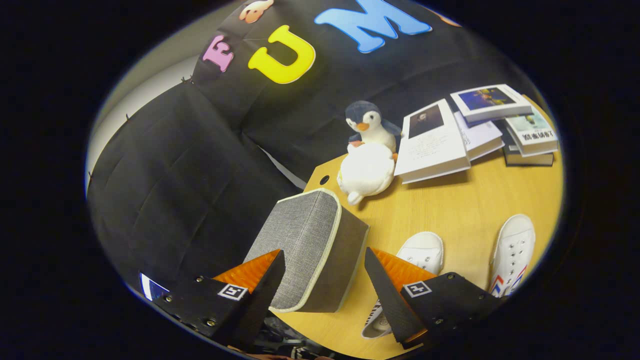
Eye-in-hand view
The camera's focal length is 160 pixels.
The 3D distance between point 421,183 and point 253,191 comes to 99 cm.
The difference in camera distance, point 260,215 minus point 421,183, is 68 cm.
Point 253,191 sits 103 cm from the camera.
Point 241,186 appears at a camera distance of 99 cm.
Compared with point 304,66, point 250,123 is farther from the lens by 44 cm.
The estimated distance from point 260,215 to point 250,123 is 71 cm.
